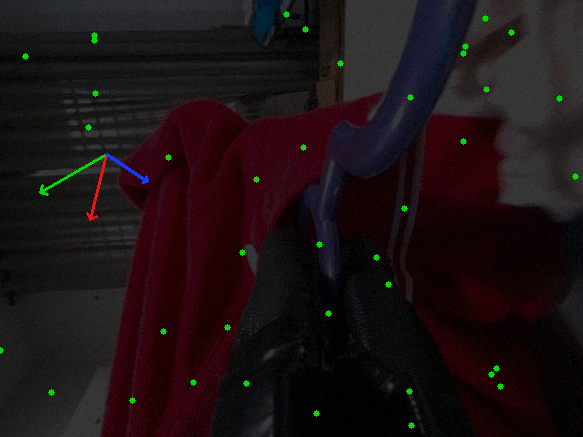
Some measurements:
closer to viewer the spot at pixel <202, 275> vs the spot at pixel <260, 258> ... The spot at pixel <260, 258>.
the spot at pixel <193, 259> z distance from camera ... 4.8 inches.
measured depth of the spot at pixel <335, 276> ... 2.8 inches.
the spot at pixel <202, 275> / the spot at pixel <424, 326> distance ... 2.9 inches.
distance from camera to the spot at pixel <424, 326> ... 2.5 inches.
